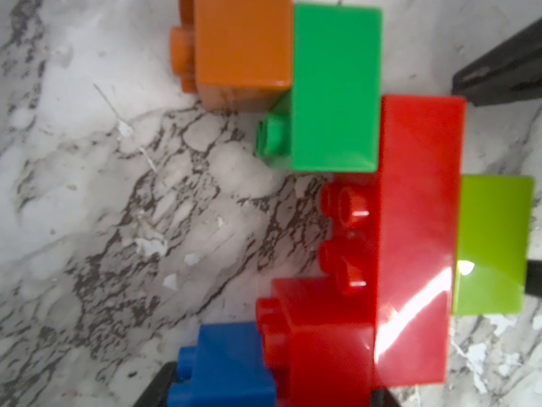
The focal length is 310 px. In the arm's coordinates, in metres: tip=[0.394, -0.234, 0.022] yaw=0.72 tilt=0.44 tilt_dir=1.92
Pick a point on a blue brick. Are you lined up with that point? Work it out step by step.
Blue brick: at (222, 400)
Going straight down, the gripper lands at: (261, 375)
Offset right in the image ~ -0.013 m
Offset up in the image ~ 0.013 m (measured parallel to the ground, though from here the point appears below the landing spot)
Image right, in the arm's axes = (cos(yaw), sin(yaw)) = (cos(0.72), sin(0.72)) = (0.752, 0.659)
Image up, in the arm's axes = (-sin(yaw), cos(yaw)) = (-0.659, 0.752)
Move = offset right * image right + offset up * image up = -0.013 * (0.752, 0.659) + 0.013 * (-0.659, 0.752) = (-0.018, 0.001) m
New position = tip + move = (0.394, -0.234) + (-0.018, 0.001) = (0.376, -0.233) m
Length of the move = sqrt((-0.018)**2 + 0.001**2) = 0.018 m
Lined up (within 0.02 m)? 0.018 < 0.02, so yes
